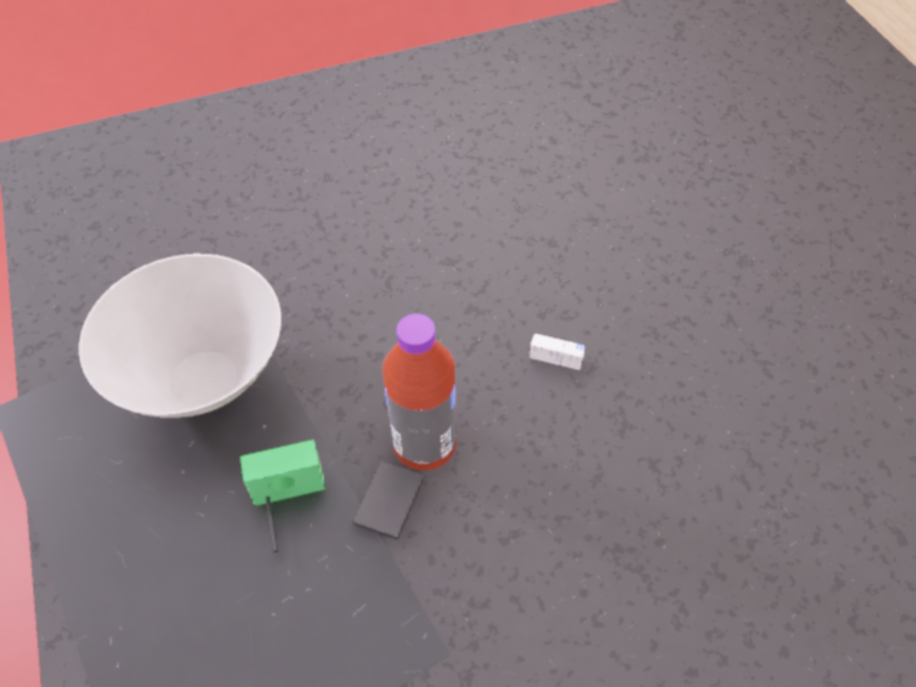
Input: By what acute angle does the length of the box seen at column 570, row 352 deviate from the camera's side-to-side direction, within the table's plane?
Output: About 17 degrees
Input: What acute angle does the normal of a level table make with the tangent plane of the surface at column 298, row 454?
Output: About 90 degrees
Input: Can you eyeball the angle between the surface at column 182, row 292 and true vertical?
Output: About 33 degrees
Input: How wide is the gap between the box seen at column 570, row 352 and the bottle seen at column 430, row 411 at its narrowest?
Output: About 11.4 centimetres
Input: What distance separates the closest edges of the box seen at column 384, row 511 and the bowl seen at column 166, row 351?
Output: About 13.9 centimetres
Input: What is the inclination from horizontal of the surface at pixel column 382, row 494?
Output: About 0 degrees
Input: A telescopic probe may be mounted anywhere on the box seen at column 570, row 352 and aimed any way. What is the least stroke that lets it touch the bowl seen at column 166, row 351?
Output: About 25.0 centimetres
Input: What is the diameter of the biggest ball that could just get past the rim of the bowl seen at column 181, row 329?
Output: About 18.2 centimetres
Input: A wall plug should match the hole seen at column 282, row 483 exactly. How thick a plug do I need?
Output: About 2.5 centimetres
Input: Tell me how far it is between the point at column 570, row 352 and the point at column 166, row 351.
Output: About 41.1 centimetres
